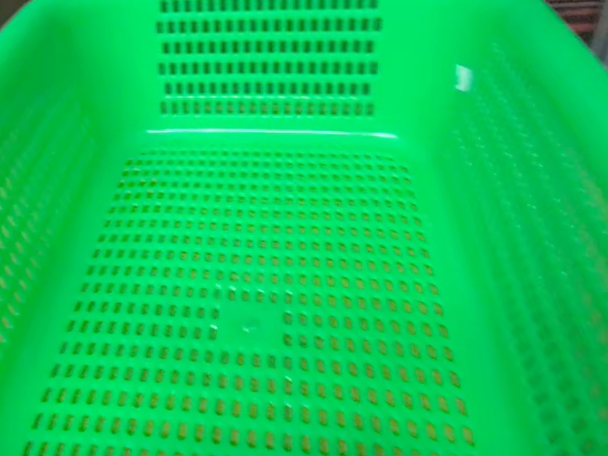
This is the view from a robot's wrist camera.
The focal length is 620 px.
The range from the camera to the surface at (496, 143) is 318 mm.
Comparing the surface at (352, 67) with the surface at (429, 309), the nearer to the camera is the surface at (429, 309).
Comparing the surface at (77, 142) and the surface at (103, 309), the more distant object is the surface at (77, 142).
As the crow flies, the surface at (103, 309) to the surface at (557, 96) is 209 mm.
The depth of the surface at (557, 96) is 273 mm.
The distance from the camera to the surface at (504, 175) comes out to 307 mm.
